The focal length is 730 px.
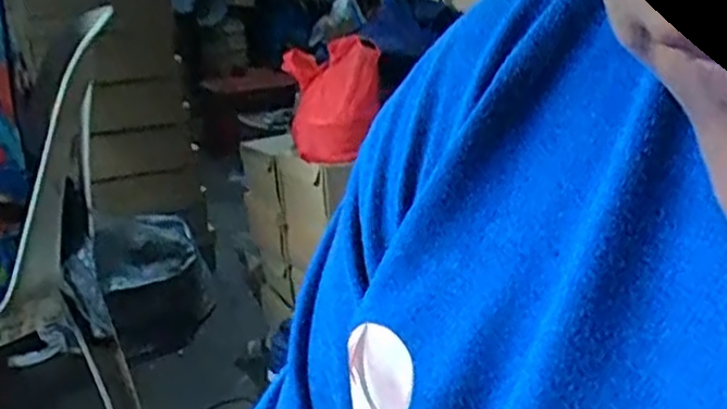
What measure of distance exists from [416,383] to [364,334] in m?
0.03

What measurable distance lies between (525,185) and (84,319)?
38.09 inches

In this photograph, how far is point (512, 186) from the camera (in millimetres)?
197

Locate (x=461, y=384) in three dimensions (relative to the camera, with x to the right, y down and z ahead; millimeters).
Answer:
(24, 45, 182)

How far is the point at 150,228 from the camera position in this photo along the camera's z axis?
65.97 inches

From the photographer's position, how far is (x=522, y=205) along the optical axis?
194 mm

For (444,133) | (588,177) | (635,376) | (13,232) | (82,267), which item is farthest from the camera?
(82,267)

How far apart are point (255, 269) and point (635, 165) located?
1410 mm

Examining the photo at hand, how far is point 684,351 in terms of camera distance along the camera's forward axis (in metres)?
0.15

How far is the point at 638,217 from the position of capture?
165 millimetres

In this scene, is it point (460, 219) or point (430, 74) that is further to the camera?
point (430, 74)

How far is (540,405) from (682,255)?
4.5 centimetres

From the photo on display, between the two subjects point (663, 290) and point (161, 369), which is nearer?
point (663, 290)

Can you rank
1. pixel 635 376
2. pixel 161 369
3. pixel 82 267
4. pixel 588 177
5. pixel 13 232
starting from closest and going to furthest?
pixel 635 376 → pixel 588 177 → pixel 13 232 → pixel 82 267 → pixel 161 369

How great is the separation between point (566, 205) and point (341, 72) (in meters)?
0.97

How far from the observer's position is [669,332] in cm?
15.5

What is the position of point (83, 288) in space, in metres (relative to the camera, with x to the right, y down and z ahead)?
(-0.402, 0.121, 1.052)

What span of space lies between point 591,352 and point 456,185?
62mm

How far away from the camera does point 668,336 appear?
15.4 cm

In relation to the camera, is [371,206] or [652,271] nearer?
[652,271]

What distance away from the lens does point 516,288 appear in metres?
0.19

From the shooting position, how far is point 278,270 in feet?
4.24

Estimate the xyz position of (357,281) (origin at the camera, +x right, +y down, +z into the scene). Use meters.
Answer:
(-0.002, 0.025, 0.236)
